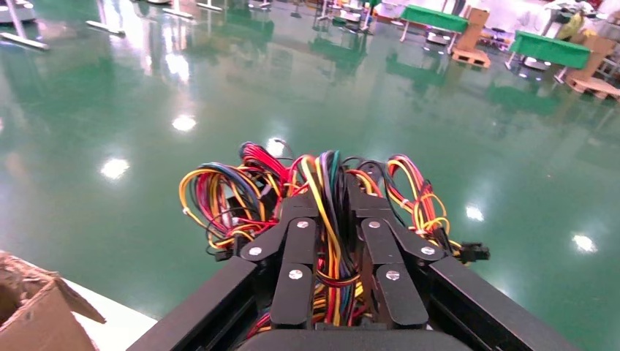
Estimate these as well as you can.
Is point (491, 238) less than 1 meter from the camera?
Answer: no
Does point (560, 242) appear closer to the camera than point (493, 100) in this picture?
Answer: yes
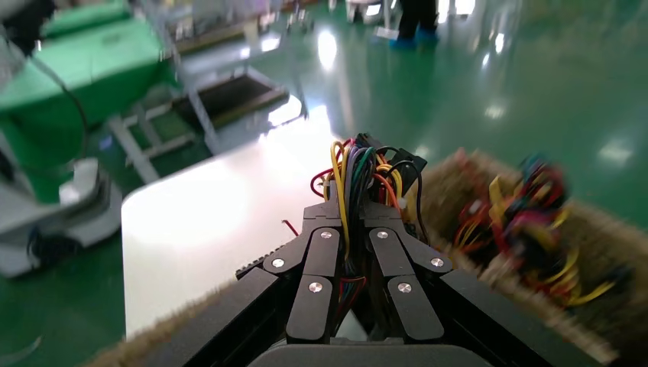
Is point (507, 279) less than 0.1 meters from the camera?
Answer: no
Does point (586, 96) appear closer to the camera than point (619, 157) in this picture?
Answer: no
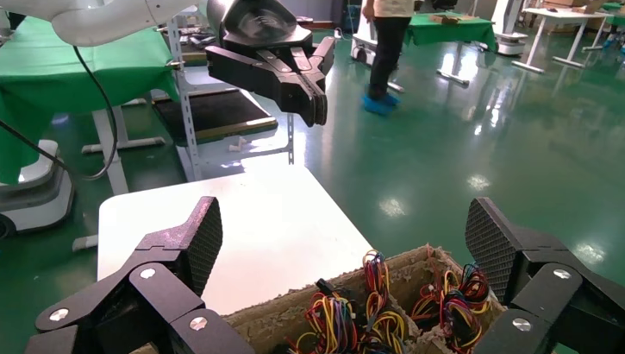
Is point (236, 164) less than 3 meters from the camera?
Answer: yes
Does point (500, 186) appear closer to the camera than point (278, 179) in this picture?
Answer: no
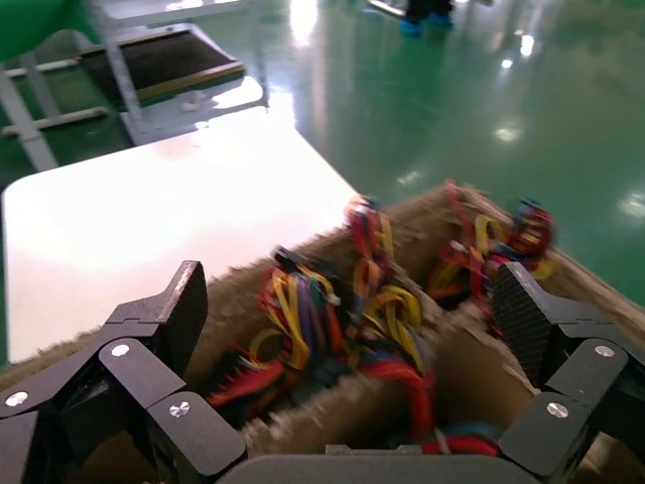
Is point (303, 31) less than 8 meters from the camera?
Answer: yes
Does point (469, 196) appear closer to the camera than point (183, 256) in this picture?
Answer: yes
